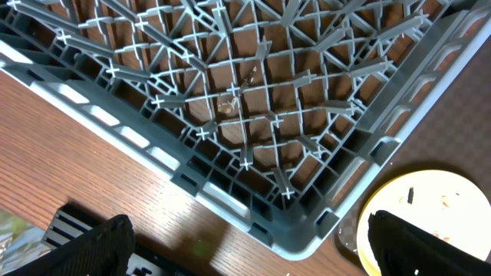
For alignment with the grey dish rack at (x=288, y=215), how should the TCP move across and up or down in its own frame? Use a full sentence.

To line the gripper up with the grey dish rack at (x=288, y=215) in its own frame, it should move 5.5 cm to the right and 16.1 cm down.

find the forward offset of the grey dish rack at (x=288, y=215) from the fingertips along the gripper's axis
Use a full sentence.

In the pointing direction, the distance still to close between the jaws and the grey dish rack at (x=288, y=215) is 17.8 cm.

